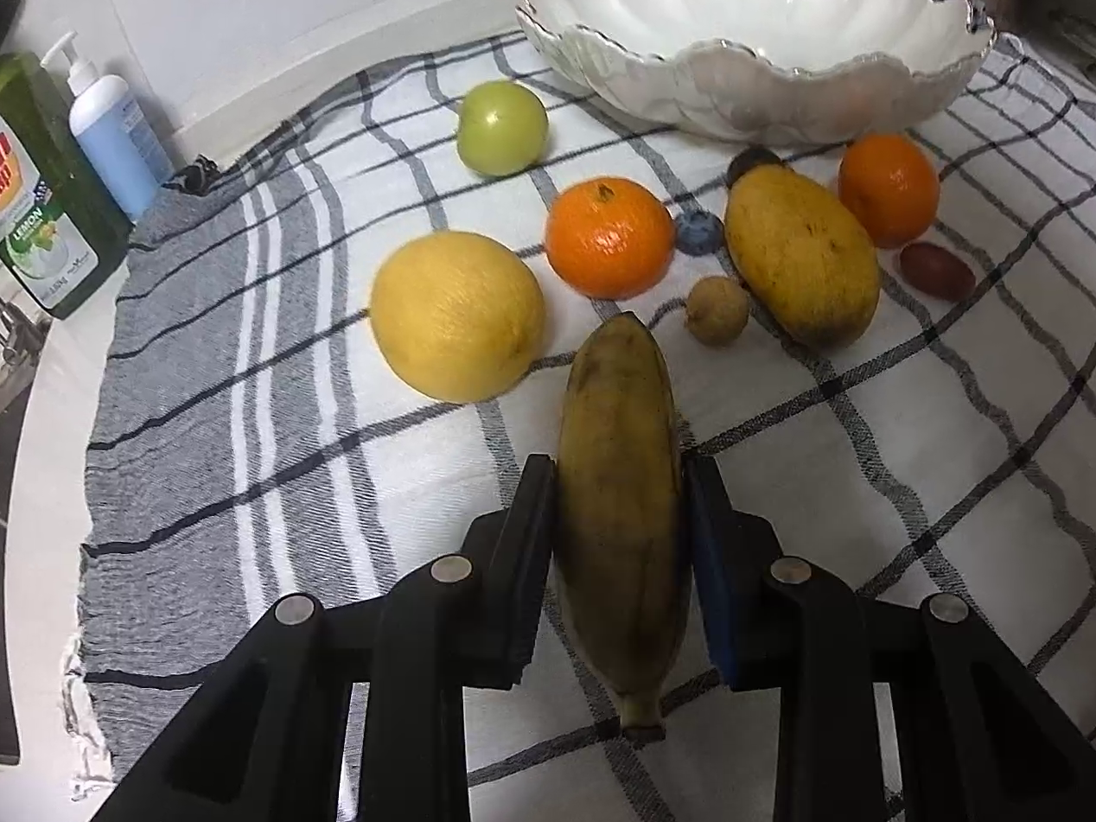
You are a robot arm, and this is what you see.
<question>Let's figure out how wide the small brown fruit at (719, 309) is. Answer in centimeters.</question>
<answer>2.2</answer>
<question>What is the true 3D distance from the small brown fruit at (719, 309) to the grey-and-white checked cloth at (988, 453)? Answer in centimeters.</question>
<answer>10.8</answer>
